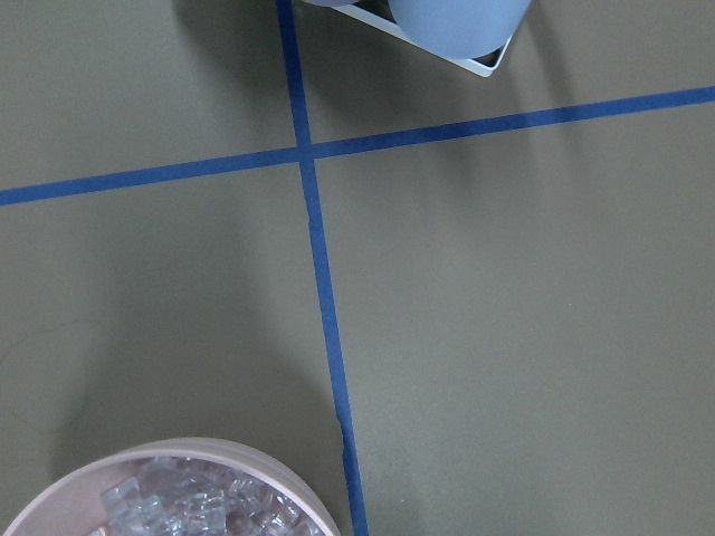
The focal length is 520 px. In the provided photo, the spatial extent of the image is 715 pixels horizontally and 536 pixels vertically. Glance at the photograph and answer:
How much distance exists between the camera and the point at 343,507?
35.3cm

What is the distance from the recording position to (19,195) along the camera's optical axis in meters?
0.344

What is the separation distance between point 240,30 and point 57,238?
18.5 cm

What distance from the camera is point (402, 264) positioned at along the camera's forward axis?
1.141 ft

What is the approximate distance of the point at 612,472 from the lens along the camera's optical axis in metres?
0.354

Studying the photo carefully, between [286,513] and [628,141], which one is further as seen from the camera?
[628,141]

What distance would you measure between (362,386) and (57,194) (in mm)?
242

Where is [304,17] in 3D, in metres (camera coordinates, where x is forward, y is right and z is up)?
(0.341, -0.036, 0.165)

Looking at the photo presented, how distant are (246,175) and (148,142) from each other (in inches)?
2.70

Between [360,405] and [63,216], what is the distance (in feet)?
0.777

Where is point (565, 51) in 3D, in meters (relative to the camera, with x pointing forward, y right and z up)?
(0.343, 0.138, 0.143)

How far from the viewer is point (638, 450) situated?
35.4 centimetres

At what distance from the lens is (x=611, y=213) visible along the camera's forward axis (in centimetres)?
34.7

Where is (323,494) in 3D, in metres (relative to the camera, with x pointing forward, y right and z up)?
(0.353, -0.024, -0.156)

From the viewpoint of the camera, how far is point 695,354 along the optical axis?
1.153 feet

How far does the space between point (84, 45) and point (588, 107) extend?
1.107ft

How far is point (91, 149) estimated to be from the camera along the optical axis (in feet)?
1.126

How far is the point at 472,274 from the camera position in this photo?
348mm

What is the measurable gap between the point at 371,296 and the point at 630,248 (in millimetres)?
178

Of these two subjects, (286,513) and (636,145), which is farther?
(636,145)
